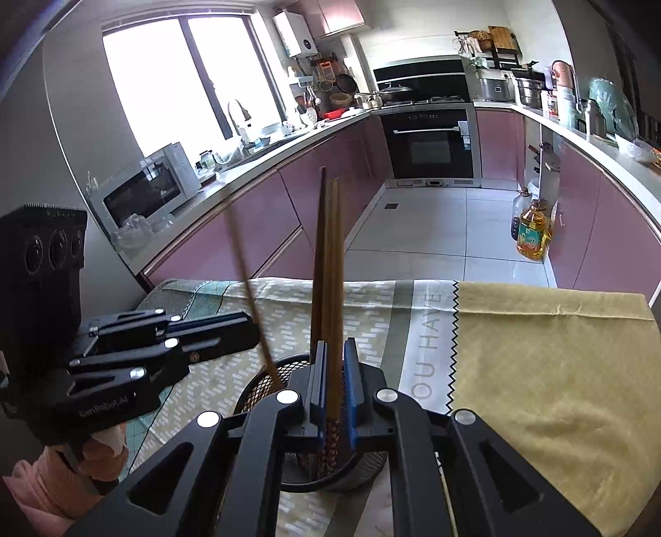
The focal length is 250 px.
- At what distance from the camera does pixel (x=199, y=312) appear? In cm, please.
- 40.3 cm
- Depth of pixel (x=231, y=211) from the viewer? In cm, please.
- 86.1 cm
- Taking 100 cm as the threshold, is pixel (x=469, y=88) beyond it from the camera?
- yes
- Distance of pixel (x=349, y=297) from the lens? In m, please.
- 0.314 m
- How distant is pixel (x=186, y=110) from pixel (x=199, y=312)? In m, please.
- 1.571 m
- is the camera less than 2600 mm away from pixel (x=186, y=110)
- yes
